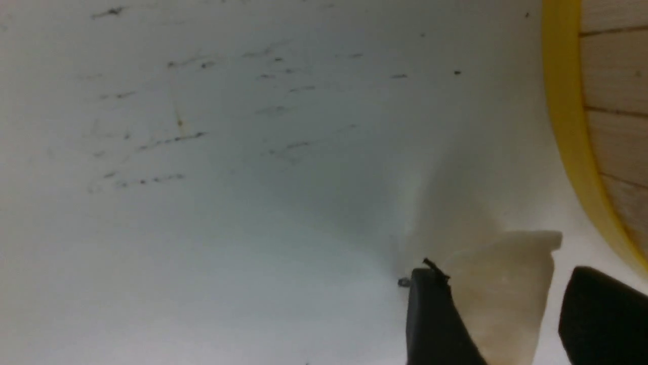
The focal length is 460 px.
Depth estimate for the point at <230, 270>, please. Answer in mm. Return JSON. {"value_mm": 143}
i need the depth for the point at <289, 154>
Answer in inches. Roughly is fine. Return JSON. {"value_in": 5}
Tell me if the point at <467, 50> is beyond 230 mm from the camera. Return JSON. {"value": false}
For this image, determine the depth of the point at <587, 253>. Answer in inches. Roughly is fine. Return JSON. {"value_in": 6}
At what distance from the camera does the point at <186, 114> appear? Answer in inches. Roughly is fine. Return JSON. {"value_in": 5}
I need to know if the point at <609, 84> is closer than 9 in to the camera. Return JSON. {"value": true}
